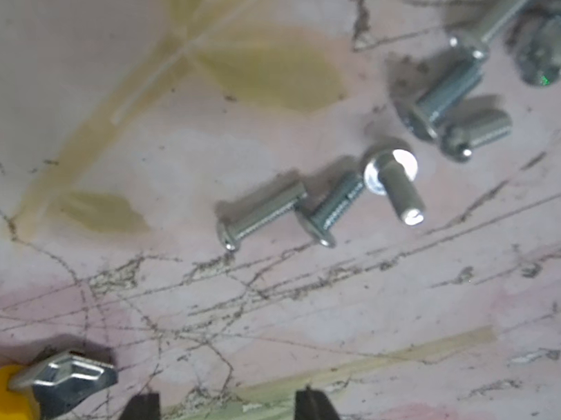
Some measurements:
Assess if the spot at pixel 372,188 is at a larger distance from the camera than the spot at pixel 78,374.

no

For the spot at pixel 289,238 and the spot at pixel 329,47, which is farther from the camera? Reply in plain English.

It would be the spot at pixel 289,238.

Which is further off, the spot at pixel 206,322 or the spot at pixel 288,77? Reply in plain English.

The spot at pixel 206,322 is further away.

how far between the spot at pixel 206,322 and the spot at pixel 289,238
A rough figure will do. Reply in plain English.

My estimate is 4 cm.

